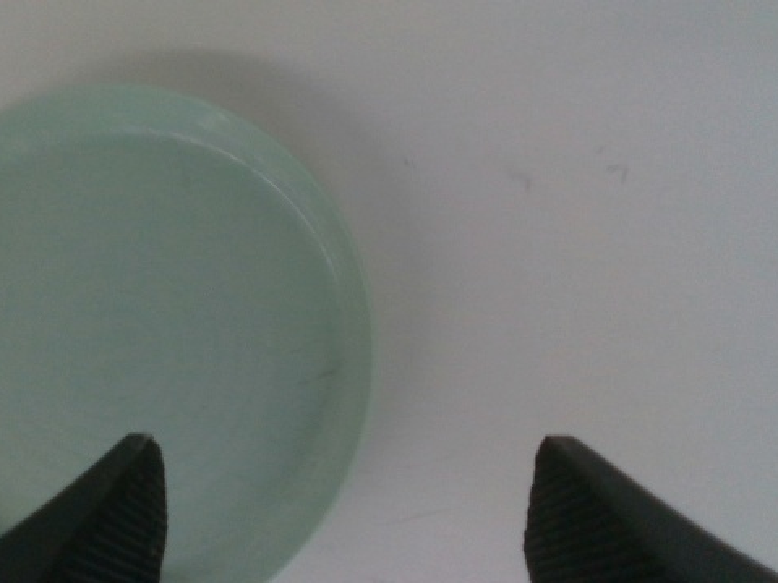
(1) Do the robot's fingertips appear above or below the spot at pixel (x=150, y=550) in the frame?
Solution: Above.
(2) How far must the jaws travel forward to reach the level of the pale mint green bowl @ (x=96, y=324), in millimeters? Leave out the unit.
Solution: 134
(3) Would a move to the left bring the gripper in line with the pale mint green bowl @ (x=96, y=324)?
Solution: Yes.
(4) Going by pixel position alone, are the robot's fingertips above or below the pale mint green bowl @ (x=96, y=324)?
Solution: Below.
